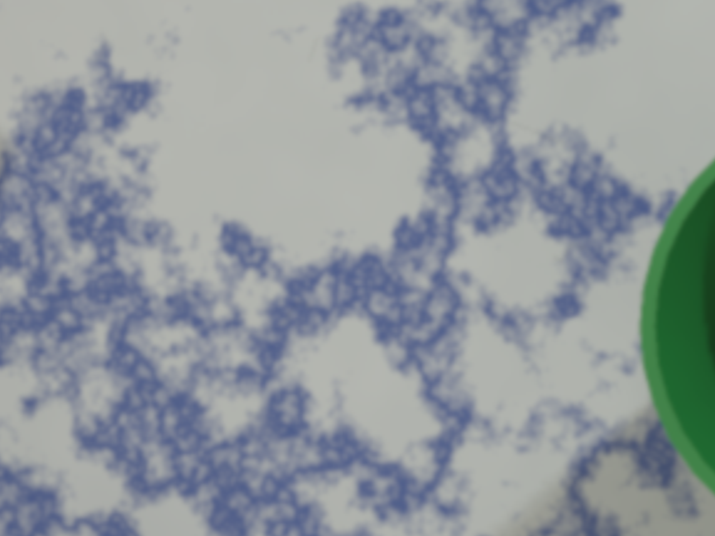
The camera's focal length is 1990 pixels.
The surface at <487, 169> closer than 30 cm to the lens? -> no
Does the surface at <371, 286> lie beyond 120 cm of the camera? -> no
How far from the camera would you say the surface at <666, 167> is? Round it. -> Depth: 50 cm.
